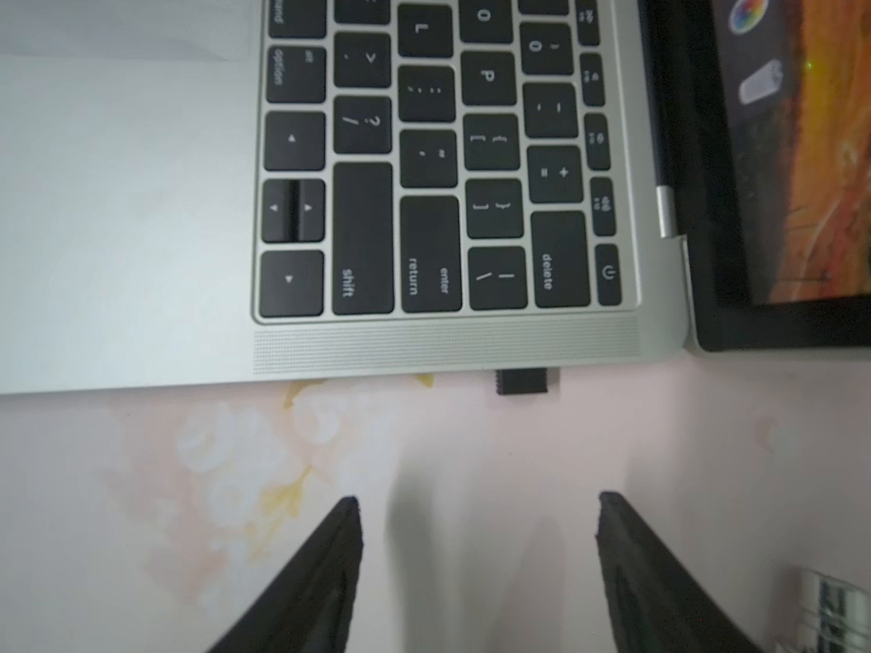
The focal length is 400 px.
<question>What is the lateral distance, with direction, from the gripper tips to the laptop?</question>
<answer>For the laptop: 10.1 cm left.</answer>
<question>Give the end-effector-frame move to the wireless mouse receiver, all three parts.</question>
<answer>1.2 cm right, 1.6 cm up and 2.8 cm forward, relative to the hand.</answer>
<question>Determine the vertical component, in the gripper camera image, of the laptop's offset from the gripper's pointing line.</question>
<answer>I'd say 5.6 cm up.</answer>
